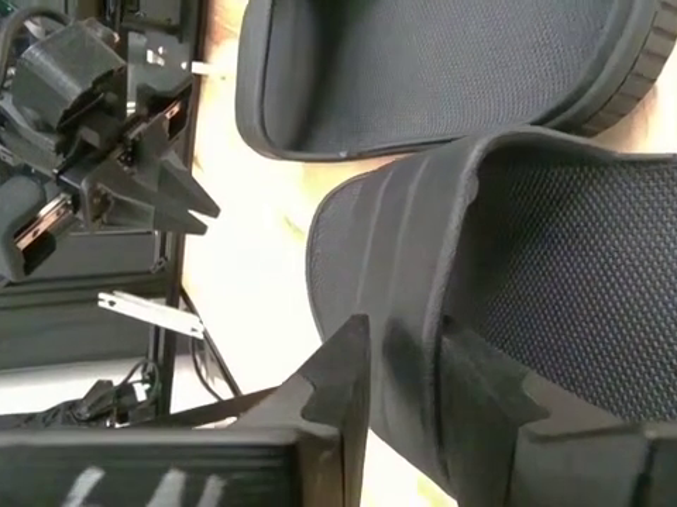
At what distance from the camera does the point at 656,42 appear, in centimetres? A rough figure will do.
11 centimetres

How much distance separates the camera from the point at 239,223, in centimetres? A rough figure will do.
49 centimetres

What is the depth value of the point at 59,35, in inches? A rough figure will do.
10 inches

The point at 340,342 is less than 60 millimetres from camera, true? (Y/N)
N

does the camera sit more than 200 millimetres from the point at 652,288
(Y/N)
N

